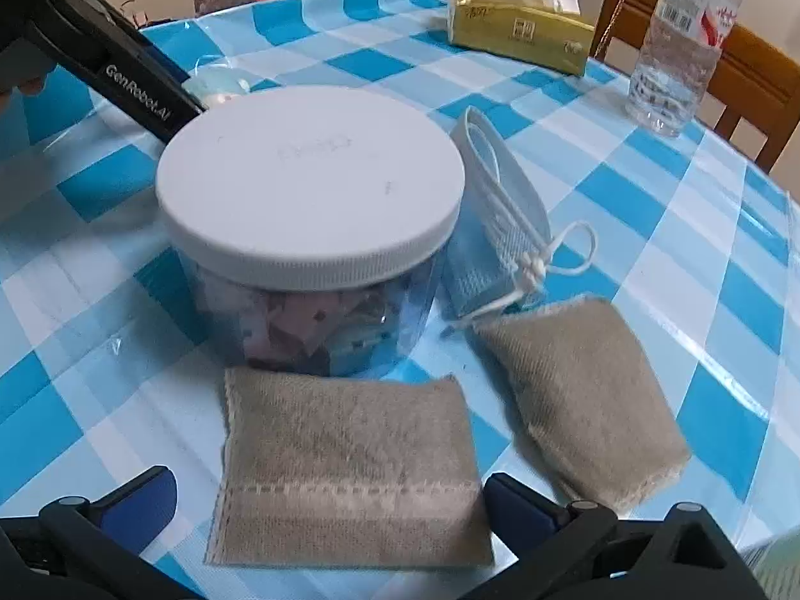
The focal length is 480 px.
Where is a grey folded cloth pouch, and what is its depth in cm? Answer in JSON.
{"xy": [349, 476], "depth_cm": 13.3}
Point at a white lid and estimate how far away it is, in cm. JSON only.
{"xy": [310, 199], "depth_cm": 12.5}
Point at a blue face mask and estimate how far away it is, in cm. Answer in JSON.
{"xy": [502, 227], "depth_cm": 16.7}
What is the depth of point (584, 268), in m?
0.213
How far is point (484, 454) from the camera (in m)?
0.162
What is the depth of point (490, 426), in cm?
16.8
